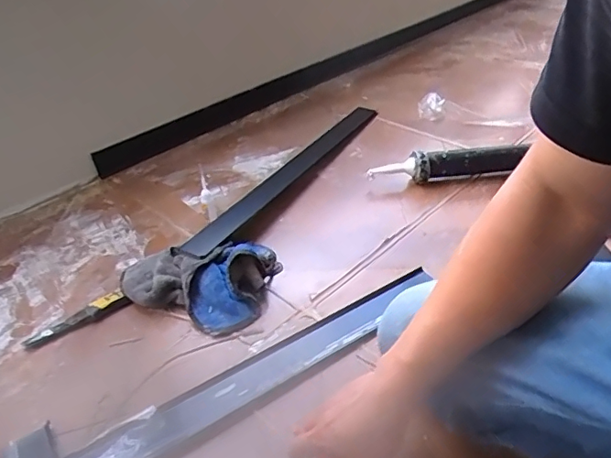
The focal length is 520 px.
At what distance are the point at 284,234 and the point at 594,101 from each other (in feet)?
2.166

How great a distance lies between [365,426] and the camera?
503mm

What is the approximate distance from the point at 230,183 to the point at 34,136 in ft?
1.213

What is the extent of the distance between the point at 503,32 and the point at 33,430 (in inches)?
81.24

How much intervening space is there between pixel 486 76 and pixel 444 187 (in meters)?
0.673

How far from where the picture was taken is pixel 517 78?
59.70 inches

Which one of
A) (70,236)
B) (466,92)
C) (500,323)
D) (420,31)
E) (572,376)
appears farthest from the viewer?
(420,31)

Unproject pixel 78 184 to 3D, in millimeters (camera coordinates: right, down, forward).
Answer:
(-480, -94, 1118)

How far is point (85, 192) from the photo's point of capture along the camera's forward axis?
1095mm

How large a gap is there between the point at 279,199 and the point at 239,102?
1.538ft

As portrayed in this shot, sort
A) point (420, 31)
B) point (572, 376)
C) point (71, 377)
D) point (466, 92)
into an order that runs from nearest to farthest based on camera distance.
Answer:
point (572, 376) < point (71, 377) < point (466, 92) < point (420, 31)

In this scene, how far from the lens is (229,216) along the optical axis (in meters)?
0.951

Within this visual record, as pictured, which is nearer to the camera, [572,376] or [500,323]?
[572,376]

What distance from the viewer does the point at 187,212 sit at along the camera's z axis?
102.2cm

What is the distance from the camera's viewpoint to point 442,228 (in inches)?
36.32

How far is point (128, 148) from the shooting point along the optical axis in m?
1.205

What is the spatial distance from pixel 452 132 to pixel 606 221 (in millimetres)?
913

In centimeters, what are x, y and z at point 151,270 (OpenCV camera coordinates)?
(-24.2, 6.6, 83.0)

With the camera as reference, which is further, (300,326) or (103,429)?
(300,326)

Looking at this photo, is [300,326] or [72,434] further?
[300,326]

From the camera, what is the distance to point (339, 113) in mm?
1350

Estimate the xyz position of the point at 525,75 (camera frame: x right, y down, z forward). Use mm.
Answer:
(655, -457, 1528)

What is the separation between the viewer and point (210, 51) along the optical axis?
118.1 centimetres
